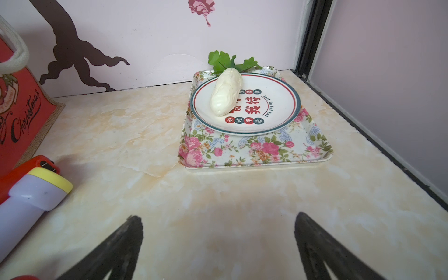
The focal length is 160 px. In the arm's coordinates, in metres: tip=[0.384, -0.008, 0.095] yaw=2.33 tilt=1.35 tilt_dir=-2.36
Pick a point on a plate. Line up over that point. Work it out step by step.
Plate: at (273, 108)
Where the gripper would land: (225, 265)
Offset right in the image: about 0.096 m
Offset up in the image: about 0.215 m
Image right, in the arm's axes = (cos(yaw), sin(yaw)) = (cos(2.33), sin(2.33)) = (-0.688, 0.725)
Image up, in the arm's axes = (-sin(yaw), cos(yaw)) = (-0.725, -0.688)
Move = offset right * image right + offset up * image up = 0.096 * (-0.688, 0.725) + 0.215 * (-0.725, -0.688) = (-0.222, -0.078) m
New position = tip + move = (0.384, -0.008) + (-0.222, -0.078) = (0.162, -0.086) m
Length of the move = sqrt((-0.222)^2 + (-0.078)^2) = 0.235 m
Lined up before the move (within 0.02 m)? 0.235 >= 0.02, so no
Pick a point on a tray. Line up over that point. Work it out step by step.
Tray: at (254, 147)
Where the gripper would land: (225, 265)
Offset right in the image: about 0.049 m
Offset up in the image: about 0.136 m
Image right, in the arm's axes = (cos(yaw), sin(yaw)) = (cos(2.33), sin(2.33)) = (-0.688, 0.725)
Image up, in the arm's axes = (-sin(yaw), cos(yaw)) = (-0.725, -0.688)
Move = offset right * image right + offset up * image up = 0.049 * (-0.688, 0.725) + 0.136 * (-0.725, -0.688) = (-0.132, -0.058) m
New position = tip + move = (0.384, -0.008) + (-0.132, -0.058) = (0.252, -0.066) m
Length of the move = sqrt((-0.132)^2 + (-0.058)^2) = 0.144 m
Lined up before the move (within 0.02 m)? 0.144 >= 0.02, so no
